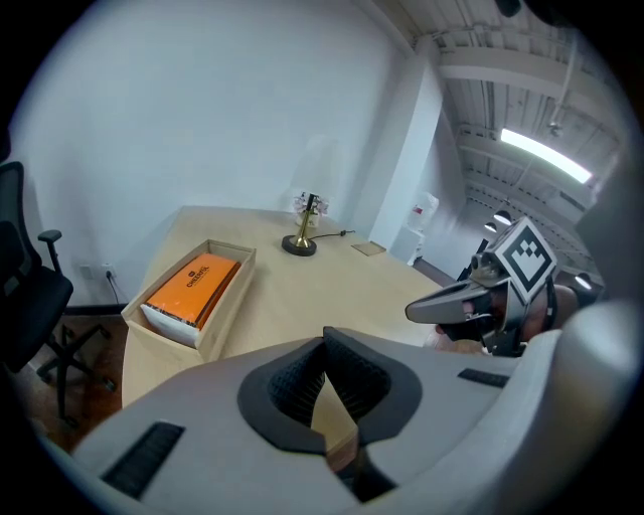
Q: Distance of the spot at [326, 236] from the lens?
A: 30 in
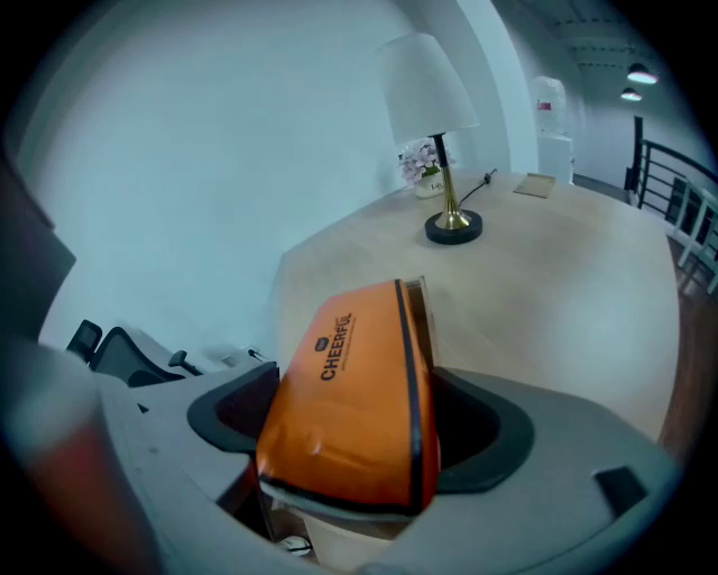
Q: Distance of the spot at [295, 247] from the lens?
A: 29 in
